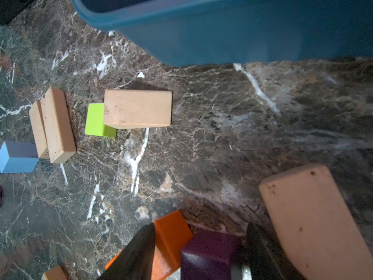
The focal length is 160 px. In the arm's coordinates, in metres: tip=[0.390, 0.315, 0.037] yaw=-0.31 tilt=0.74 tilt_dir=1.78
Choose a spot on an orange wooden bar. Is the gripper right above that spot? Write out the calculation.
Orange wooden bar: at (171, 232)
Spot straight below the gripper: (211, 223)
Error right in the image ~ -0.019 m
Error up in the image ~ -0.002 m
Image right, in the arm's axes = (cos(yaw), sin(yaw)) = (cos(-0.31), sin(-0.31)) = (0.952, -0.305)
Image up, in the arm's axes = (-sin(yaw), cos(yaw)) = (0.305, 0.952)
Move = error right * image right + error up * image up = -0.019 * (0.952, -0.305) + (-0.002) * (0.305, 0.952) = (-0.019, 0.004) m
Target = tip + move = (0.390, 0.315) + (-0.019, 0.004) = (0.371, 0.319) m
Distance to move = sqrt((-0.019)**2 + 0.004**2) = 0.019 m
Lined up (within 0.02 m)? 0.019 < 0.02, so yes
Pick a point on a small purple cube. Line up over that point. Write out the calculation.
Small purple cube: at (207, 252)
Spot straight below the gripper: (211, 223)
Error right in the image ~ 0.008 m (measured parallel to the ground, though from here the point appears left of the landing spot)
Error up in the image ~ -0.006 m
Image right, in the arm's axes = (cos(yaw), sin(yaw)) = (cos(-0.31), sin(-0.31)) = (0.952, -0.305)
Image up, in the arm's axes = (-sin(yaw), cos(yaw)) = (0.305, 0.952)
Move = error right * image right + error up * image up = 0.008 * (0.952, -0.305) + (-0.006) * (0.305, 0.952) = (0.006, -0.008) m
Target = tip + move = (0.390, 0.315) + (0.006, -0.008) = (0.396, 0.307) m
Distance to move = sqrt(0.006**2 + (-0.008)**2) = 0.010 m
Lined up before the move (within 0.02 m)? 0.010 < 0.02, so yes
